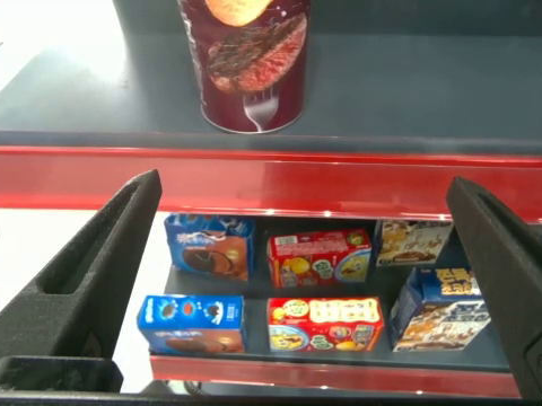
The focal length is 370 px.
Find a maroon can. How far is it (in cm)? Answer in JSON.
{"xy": [247, 33], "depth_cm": 17.1}
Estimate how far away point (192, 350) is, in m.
0.472
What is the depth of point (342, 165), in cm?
20.6
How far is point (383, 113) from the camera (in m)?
0.224
